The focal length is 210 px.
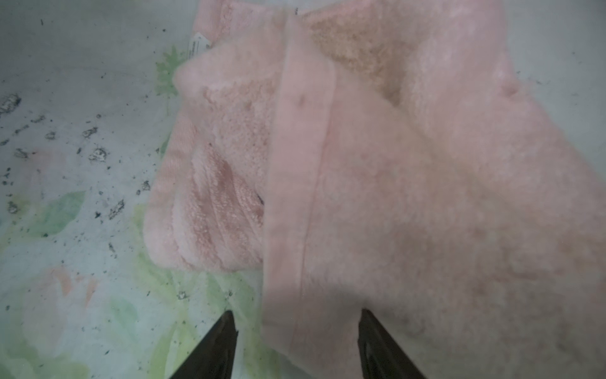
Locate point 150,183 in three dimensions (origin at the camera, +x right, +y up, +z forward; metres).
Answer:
(-0.093, 0.010, 0.133)

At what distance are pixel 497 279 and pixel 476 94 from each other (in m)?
0.07

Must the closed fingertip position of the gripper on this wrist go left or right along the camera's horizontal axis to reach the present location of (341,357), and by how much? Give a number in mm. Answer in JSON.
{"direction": "right", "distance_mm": 22}

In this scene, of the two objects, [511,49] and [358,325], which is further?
[511,49]

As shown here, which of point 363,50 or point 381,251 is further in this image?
point 363,50

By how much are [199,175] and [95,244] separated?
8.1cm

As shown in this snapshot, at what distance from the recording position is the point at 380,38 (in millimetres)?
100

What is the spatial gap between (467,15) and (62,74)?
0.23 metres

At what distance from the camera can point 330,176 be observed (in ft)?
0.21

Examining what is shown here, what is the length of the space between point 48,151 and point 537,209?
26.7 centimetres

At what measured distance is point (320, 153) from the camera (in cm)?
6.3

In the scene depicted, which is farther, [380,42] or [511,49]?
[511,49]

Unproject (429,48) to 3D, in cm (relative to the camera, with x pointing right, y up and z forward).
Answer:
(5.2, 5.6, 8.3)

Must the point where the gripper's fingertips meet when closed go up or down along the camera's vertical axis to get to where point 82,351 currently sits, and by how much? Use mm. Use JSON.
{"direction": "down", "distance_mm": 28}

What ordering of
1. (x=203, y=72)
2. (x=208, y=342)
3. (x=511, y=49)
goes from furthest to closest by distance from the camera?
(x=511, y=49) → (x=203, y=72) → (x=208, y=342)

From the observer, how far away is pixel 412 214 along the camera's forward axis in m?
0.07

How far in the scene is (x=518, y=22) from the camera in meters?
0.16

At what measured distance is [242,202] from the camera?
0.389ft

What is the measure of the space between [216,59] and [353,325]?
0.12 m

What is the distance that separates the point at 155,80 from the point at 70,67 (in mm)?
58

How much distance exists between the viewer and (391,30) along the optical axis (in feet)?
0.31

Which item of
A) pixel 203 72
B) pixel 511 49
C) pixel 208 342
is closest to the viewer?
pixel 208 342

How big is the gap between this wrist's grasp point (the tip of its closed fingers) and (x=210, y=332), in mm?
35

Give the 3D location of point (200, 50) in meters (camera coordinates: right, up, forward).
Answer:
(-0.068, 0.098, 0.148)

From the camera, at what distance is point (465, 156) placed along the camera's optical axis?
93 millimetres

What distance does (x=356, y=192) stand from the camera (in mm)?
66

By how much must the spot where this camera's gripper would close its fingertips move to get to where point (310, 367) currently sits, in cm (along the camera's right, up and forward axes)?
(0.7, -2.6, 0.9)
